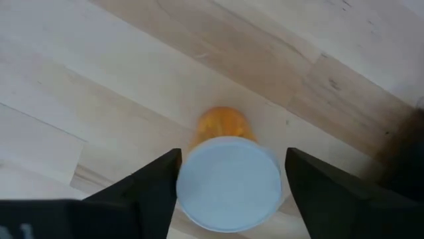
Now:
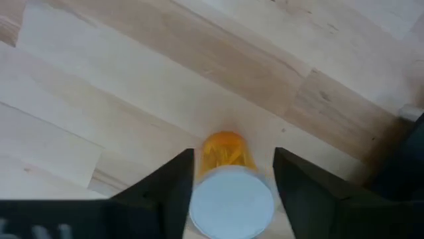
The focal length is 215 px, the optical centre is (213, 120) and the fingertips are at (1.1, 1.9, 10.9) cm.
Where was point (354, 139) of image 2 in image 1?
[365, 133]
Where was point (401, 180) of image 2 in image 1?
[420, 179]
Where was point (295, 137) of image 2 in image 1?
[301, 130]
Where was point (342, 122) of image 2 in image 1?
[353, 114]
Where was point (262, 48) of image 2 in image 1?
[265, 28]
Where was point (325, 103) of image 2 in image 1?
[334, 93]
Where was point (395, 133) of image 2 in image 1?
[412, 127]
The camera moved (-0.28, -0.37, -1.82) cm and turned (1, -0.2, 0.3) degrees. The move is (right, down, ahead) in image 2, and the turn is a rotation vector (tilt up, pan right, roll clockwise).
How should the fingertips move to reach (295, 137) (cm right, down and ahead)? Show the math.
Same point in image 1: (301, 130)
Lens distortion: small
Without the rotation = (301, 130) rotated by (-1, 0.2, -0.3) degrees = (302, 133)
Shift in x = 302 − 295 = 7 px, too small to triangulate
Depth ≈ 16.9 cm
Right of the camera = (x − centre x) × depth / focal length = (295 − 213) × 16.9 / 215 = 6.4 cm
Down from the camera = (y − centre y) × depth / focal length = (137 − 120) × 16.9 / 215 = 1.3 cm
From the fingertips = (right, down, depth) − fingertips = (6.4, 1.3, 16.9) − (1.1, 1.9, 10.9) = (5.3, -0.6, 6.0) cm
Would the fingertips close on that exact spot? no
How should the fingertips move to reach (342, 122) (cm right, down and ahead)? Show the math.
Same point in image 1: (353, 114)
Lens distortion: small
Without the rotation = (353, 114) rotated by (-1, 0.2, -0.3) degrees = (354, 117)
Shift in x = 354 − 342 = 12 px
Pixels from centre = 354 − 213 = 141 px
Depth = (focal length × move right − pixels from centre × move ahead) / shift = (215 × (-0.28) − 141 × (-1.82)) / 12 = (-60.2 − (-256.62)) / 12 = 196.42 / 12 = 16.4 cm
Right of the camera = (x − centre x) × depth / focal length = (342 − 213) × 16.4 / 215 = 9.8 cm
Down from the camera = (y − centre y) × depth / focal length = (122 − 120) × 16.4 / 215 = 0.2 cm
From the fingertips = (right, down, depth) − fingertips = (9.8, 0.2, 16.4) − (1.1, 1.9, 10.9) = (8.7, -1.7, 5.5) cm
Would the fingertips close on that exact spot? no
